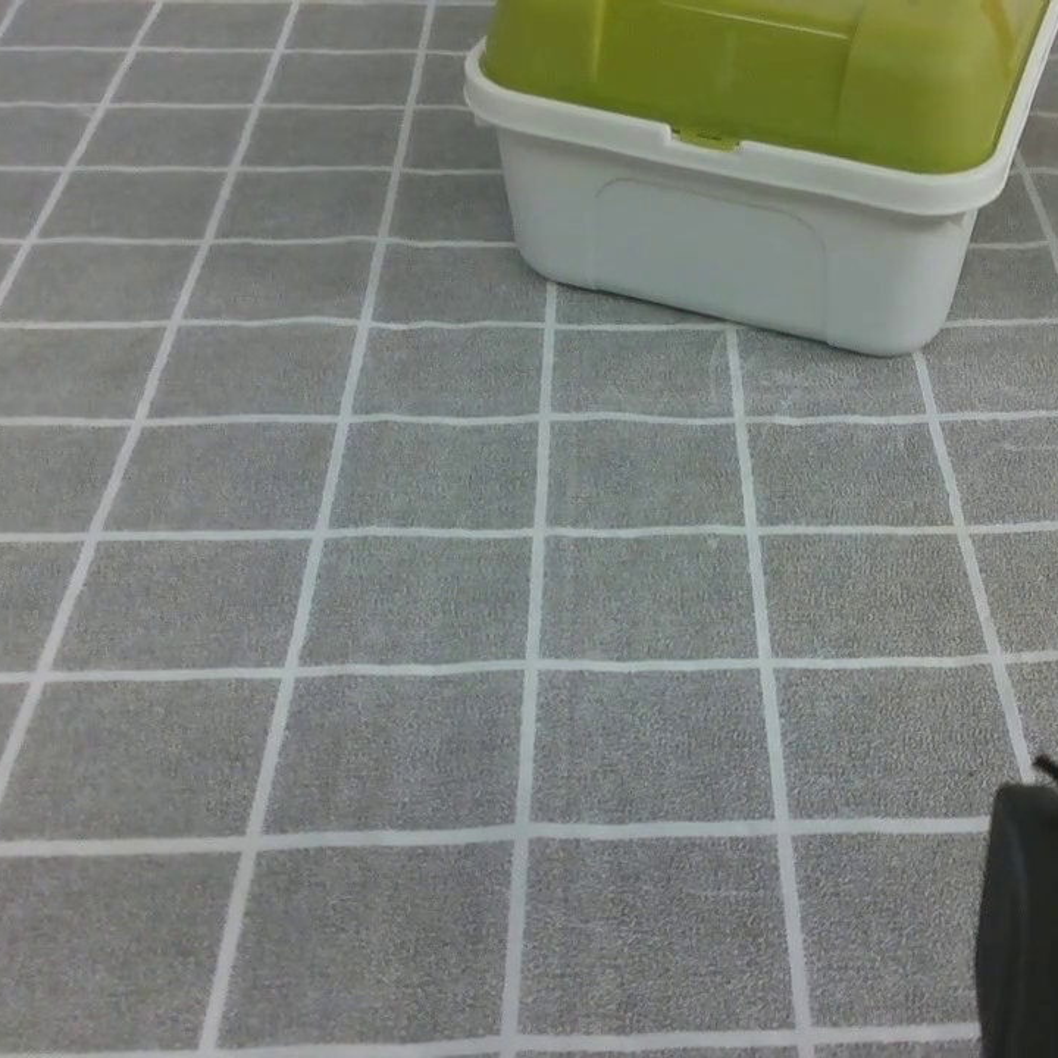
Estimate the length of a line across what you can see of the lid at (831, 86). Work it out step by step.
True span ≈ 12.6 cm
Opposite edges: (501, 86), (1017, 86)
Span in pixels = 1017 − 501 = 516 px
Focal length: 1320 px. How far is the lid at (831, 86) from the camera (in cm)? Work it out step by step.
Distance = focal length × true span ÷ span in pixels = 1320 × 12.6 ÷ 516 = 32.2 cm
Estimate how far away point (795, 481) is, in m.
0.33
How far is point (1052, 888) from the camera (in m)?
0.10
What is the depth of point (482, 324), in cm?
37.4
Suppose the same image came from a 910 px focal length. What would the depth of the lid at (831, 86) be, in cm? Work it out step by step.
Distance = focal length × true span ÷ span in pixels = 910 × 12.6 ÷ 516 = 22.2 cm
